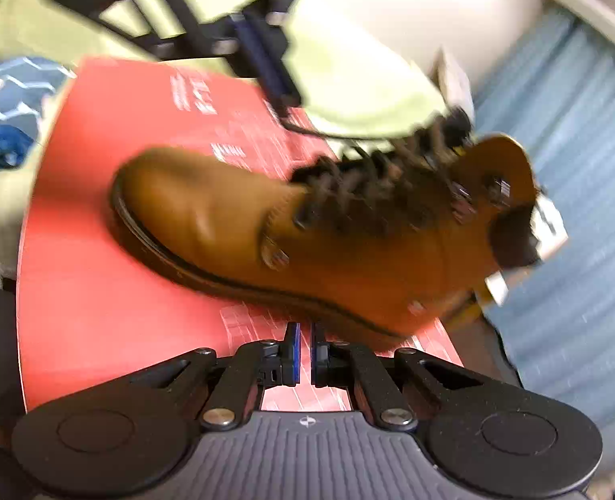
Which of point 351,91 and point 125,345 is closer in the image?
point 125,345

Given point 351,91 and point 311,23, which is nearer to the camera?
point 311,23

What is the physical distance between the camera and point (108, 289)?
0.504ft

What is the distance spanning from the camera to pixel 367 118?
4.580 ft

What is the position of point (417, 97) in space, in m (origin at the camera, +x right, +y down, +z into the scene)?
(0.586, -0.824, 1.381)

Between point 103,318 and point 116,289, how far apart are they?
0.072 ft

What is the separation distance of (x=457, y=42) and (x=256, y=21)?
214.6 cm

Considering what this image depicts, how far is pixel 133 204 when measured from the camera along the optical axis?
0.16 meters

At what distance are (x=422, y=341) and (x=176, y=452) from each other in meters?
0.29

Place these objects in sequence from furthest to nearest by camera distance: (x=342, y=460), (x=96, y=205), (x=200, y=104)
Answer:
(x=200, y=104), (x=96, y=205), (x=342, y=460)

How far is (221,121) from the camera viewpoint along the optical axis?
32.8 centimetres

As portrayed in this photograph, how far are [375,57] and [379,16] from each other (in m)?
0.44

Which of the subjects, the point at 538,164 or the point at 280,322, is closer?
the point at 280,322

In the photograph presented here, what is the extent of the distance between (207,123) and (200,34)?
245 millimetres

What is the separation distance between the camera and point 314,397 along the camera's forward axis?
0.19 meters

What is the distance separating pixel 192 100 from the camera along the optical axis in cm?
32.7

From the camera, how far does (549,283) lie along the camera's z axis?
1611mm

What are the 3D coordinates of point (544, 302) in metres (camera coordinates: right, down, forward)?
(1.714, 0.359, 1.637)

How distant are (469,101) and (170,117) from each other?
6.753ft

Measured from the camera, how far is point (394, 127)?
59.75 inches

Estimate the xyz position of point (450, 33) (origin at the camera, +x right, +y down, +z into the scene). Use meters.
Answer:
(0.916, -1.411, 1.391)

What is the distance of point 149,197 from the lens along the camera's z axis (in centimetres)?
16.1

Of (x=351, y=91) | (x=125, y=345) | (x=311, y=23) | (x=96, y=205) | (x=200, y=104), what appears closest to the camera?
(x=125, y=345)
